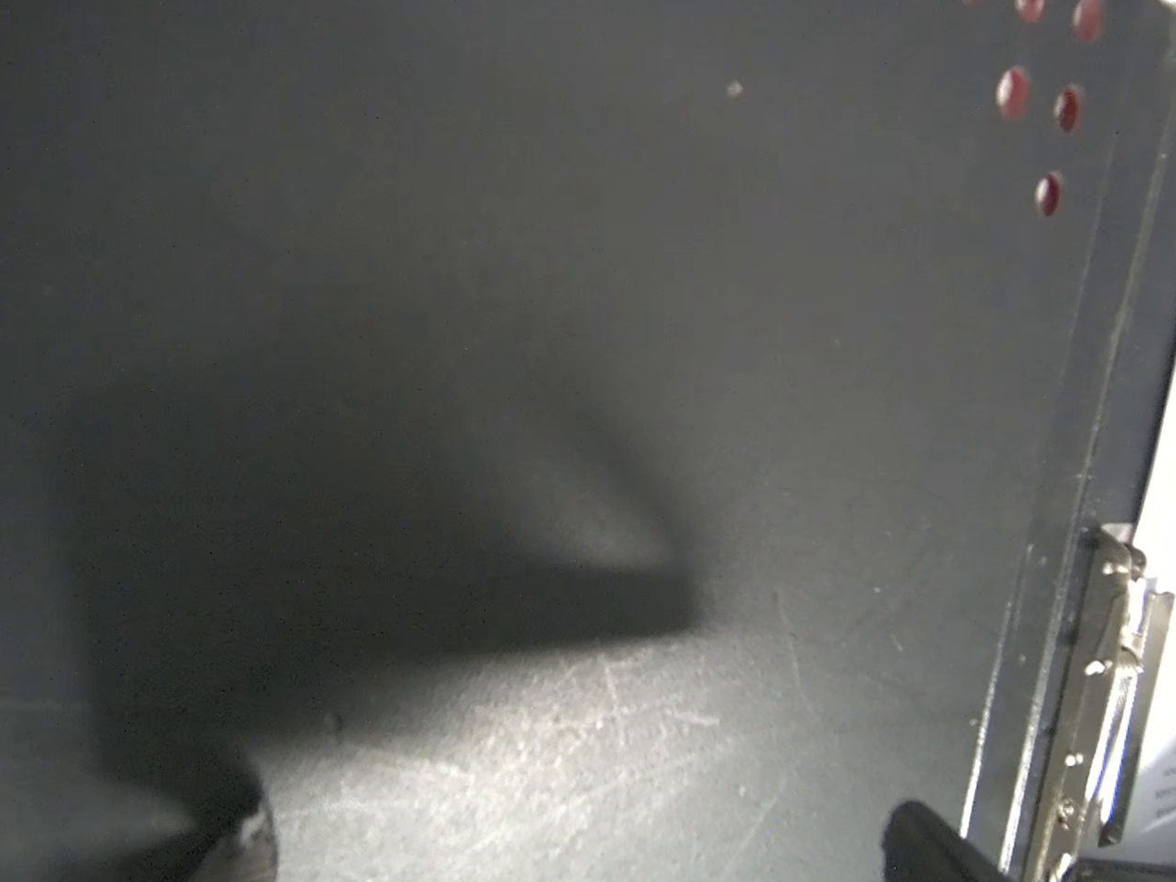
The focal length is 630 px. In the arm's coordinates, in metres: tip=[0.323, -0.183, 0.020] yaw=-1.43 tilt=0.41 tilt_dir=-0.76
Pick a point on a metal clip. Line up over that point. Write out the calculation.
Metal clip: at (1122, 624)
Spot straight below the gripper: (552, 802)
Error right in the picture ≈ 0.140 m
Error up in the picture ≈ 0.007 m
Picture right, in the arm's axes = (cos(yaw), sin(yaw)) = (cos(-1.43), sin(-1.43)) = (0.140, -0.990)
Picture up, in the arm's axes = (-sin(yaw), cos(yaw)) = (0.990, 0.140)
Move = error right × picture right + error up × picture up = 0.140 × (0.140, -0.990) + 0.007 × (0.990, 0.140) = (0.027, -0.138) m
Target = tip + move = (0.323, -0.183) + (0.027, -0.138) = (0.350, -0.321) m
Distance to move = √(0.027² + (-0.138)²) = 0.141 m
Lined up already (within 0.02 m)? 0.141 ≥ 0.02, so no
